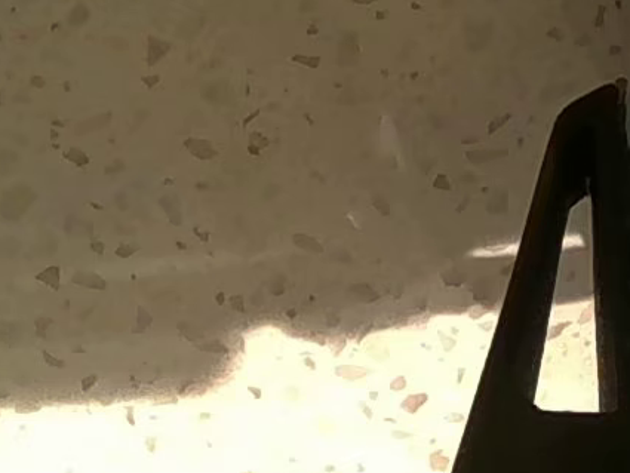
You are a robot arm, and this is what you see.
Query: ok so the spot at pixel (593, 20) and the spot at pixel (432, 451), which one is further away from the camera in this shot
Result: spot at pixel (432, 451)
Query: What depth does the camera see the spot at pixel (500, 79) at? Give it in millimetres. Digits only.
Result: 143
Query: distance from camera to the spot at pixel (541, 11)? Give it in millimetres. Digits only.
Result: 138
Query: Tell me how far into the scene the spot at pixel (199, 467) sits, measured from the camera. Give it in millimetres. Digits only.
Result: 172
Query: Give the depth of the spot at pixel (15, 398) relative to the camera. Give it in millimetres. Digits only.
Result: 167
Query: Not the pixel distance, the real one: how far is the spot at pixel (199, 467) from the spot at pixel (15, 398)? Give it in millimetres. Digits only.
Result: 31
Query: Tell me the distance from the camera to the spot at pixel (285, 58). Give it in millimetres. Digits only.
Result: 142
